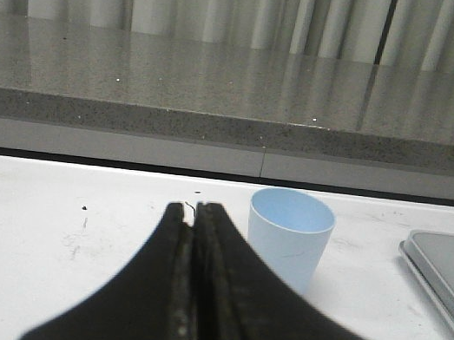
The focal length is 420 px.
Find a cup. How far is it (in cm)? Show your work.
Pixel: (289, 238)
Opposite edges: (248, 220), (322, 252)
Size in pixels = √((322 − 248)² + (252 − 220)²) = 81 px
Real size ≈ 6.7 cm
Distance = focal length × real size ÷ size in pixels = 420 × 6.7 ÷ 81 = 34.7 cm
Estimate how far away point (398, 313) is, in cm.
39.2
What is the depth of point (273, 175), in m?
0.612
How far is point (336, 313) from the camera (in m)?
0.381
